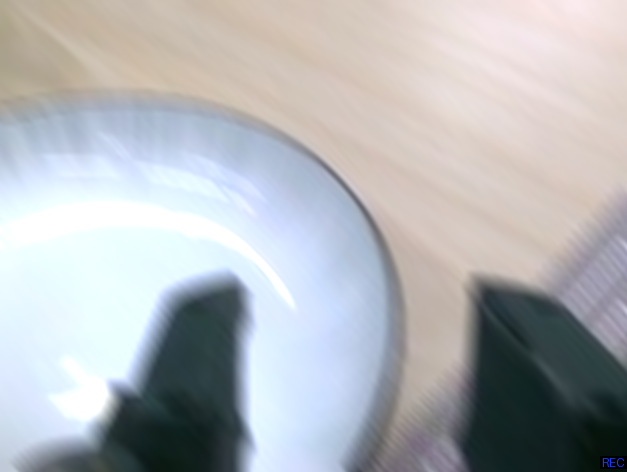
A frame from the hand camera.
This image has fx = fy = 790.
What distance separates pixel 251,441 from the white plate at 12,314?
Around 88mm.
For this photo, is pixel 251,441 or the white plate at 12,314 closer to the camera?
Pixel 251,441.
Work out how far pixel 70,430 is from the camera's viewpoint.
Approximately 203mm.
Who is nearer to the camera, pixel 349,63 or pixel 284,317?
pixel 284,317
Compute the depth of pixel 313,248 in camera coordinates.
Looks like 226mm.
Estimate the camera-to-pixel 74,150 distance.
Approximately 261mm.
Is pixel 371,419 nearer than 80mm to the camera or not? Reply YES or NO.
NO
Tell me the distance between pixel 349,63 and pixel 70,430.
199mm
